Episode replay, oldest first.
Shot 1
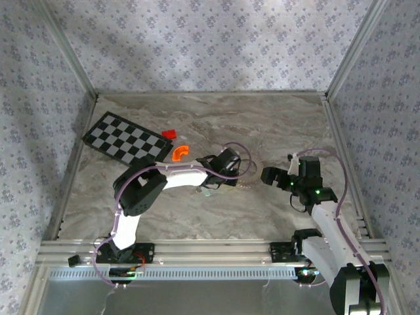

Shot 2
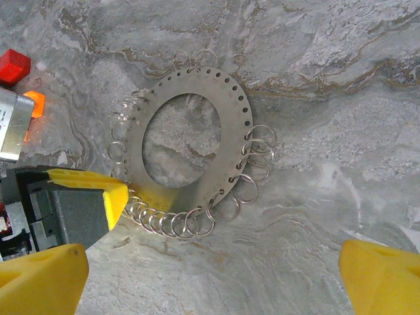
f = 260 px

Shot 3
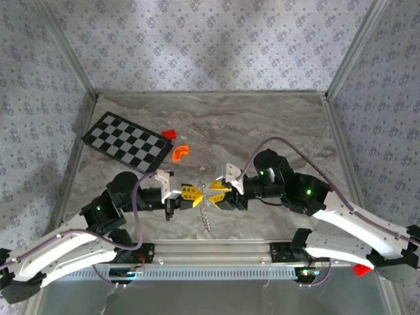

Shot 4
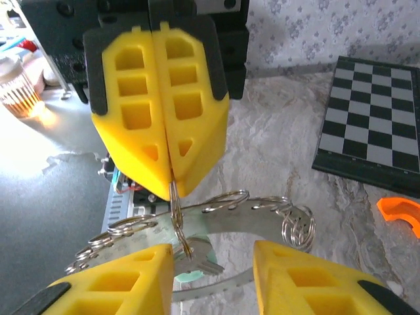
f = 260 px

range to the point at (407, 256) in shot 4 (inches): 14.5
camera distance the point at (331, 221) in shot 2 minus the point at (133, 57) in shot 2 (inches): -5.0
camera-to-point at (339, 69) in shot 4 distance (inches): 24.2
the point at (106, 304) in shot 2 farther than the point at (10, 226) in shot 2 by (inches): 3.4
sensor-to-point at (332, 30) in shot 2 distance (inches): 7.3
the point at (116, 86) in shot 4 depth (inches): 3.7
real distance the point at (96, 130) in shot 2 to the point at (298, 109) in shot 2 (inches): 8.9
